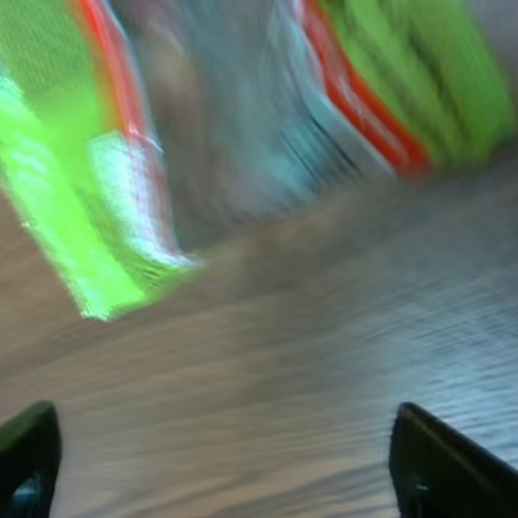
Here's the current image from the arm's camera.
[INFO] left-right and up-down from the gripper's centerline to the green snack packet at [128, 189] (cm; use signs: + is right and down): (-3.6, -2.2)
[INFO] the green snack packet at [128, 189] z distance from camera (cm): 17.3
